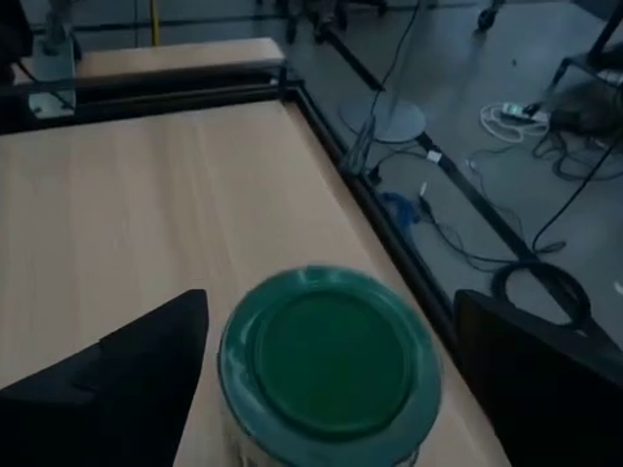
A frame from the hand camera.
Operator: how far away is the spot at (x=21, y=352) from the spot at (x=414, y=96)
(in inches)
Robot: 86.0
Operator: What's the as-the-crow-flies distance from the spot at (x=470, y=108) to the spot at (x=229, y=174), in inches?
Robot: 83.5
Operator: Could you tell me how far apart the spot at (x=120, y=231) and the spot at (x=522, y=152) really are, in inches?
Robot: 80.0
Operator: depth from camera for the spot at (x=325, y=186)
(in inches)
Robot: 10.6
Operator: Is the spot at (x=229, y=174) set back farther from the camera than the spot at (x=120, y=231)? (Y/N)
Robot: Y
